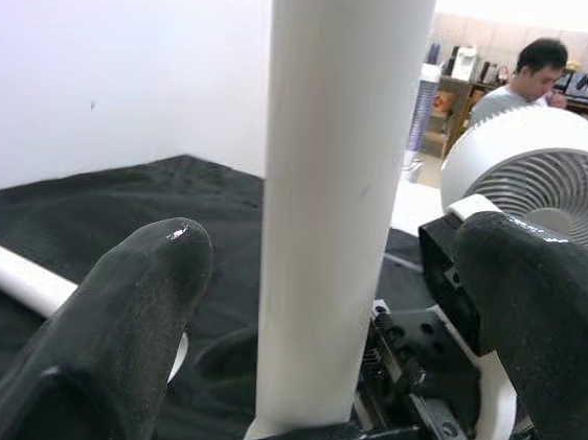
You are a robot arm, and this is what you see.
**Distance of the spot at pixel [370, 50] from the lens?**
8.9cm.

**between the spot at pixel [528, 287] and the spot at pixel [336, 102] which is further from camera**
The spot at pixel [336, 102].

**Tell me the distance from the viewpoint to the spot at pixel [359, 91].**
9.3cm.

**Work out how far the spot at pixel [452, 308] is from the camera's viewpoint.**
18.0cm.

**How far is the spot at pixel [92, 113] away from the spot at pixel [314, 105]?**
57.1cm.

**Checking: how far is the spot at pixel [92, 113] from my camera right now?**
57.5cm.

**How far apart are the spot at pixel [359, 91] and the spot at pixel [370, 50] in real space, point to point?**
0.9cm.

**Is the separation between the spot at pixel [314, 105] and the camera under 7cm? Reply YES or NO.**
NO.

